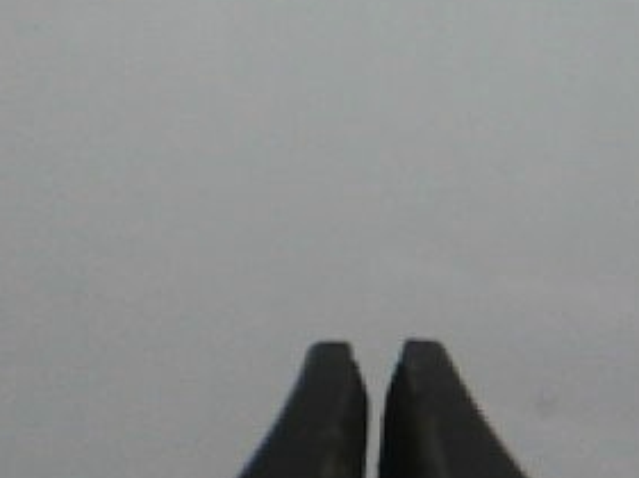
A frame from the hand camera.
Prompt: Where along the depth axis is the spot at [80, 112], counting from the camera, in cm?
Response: 26.6 cm

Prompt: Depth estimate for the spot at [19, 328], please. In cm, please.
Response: 26.6 cm

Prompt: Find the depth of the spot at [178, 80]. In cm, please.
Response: 26.5 cm

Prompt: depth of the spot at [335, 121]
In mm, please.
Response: 264 mm

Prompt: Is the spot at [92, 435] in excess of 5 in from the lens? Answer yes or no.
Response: yes

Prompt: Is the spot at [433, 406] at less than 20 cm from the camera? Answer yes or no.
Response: yes

